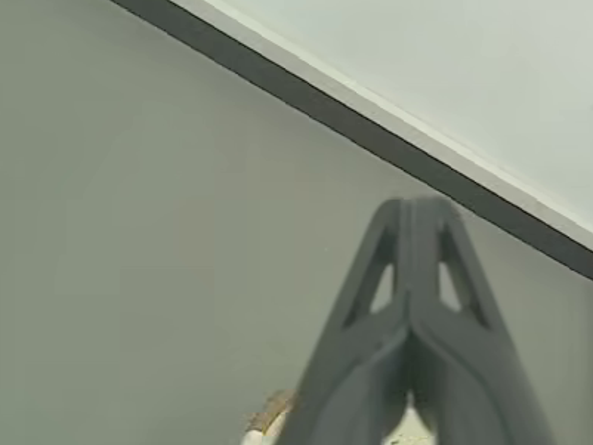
Which sits closer to the camera, pixel <167, 323> or pixel <216, 95>, in this frame?
Options: pixel <167, 323> | pixel <216, 95>
pixel <167, 323>
Would you say pixel <297, 53> sits under 1000 millimetres away from the camera?
Options: Yes | No
Yes
Could you check if pixel <297, 37> is closer to the camera than 2000 millimetres?
Options: No | Yes
Yes
How far from the camera would you say pixel <485, 145> is?
Options: 1338 millimetres | 780 millimetres
780 millimetres
distance from camera to pixel <15, 18>?
Options: 152 millimetres | 698 millimetres | 326 millimetres
698 millimetres
How far does pixel <297, 37> sit from pixel <297, 53>? Report lengths in mm.
17 millimetres
Is pixel <337, 255> at less than 2000 millimetres from the camera?
Options: Yes | No
Yes
